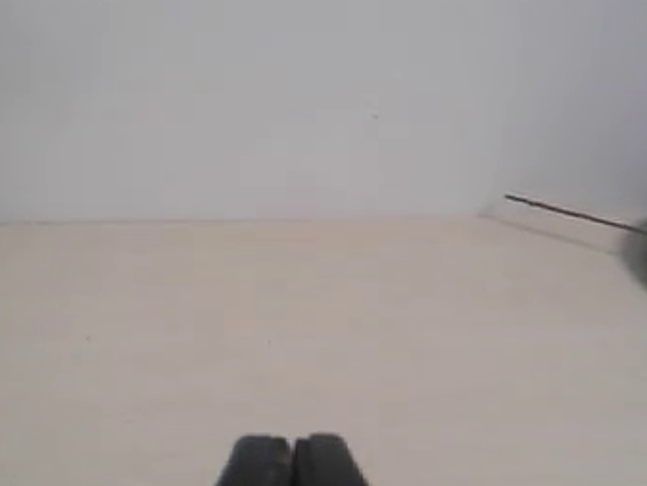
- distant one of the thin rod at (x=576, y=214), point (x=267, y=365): thin rod at (x=576, y=214)
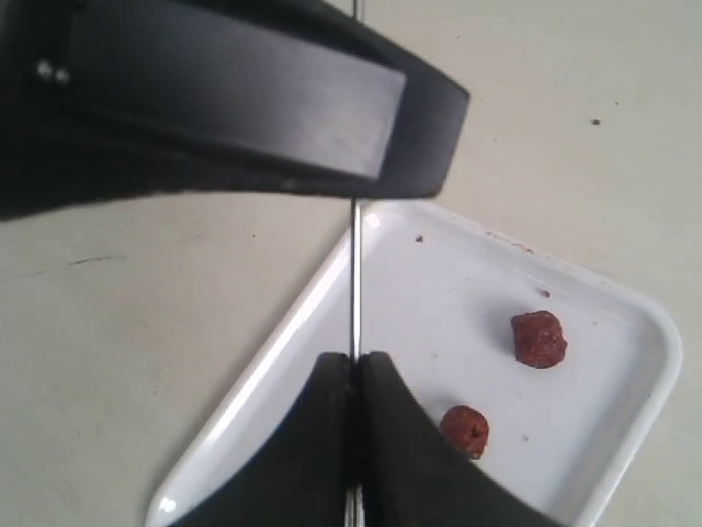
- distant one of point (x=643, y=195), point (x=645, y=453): point (x=643, y=195)
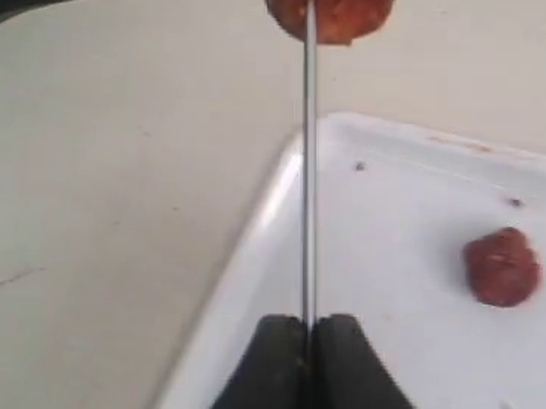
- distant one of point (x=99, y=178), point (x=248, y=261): point (x=99, y=178)
